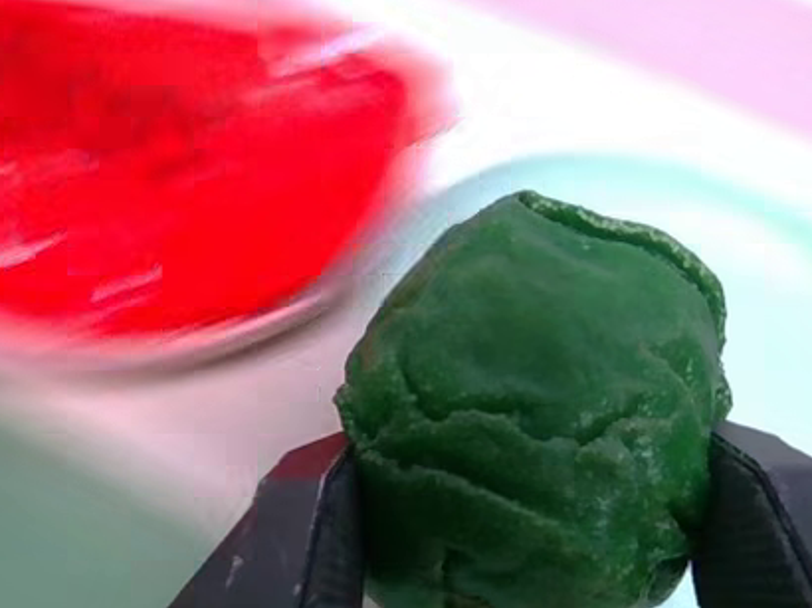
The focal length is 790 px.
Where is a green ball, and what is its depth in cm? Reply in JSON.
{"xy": [533, 397], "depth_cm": 7.7}
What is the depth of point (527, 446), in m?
0.076
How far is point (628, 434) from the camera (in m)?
0.077
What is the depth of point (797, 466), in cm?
7.5
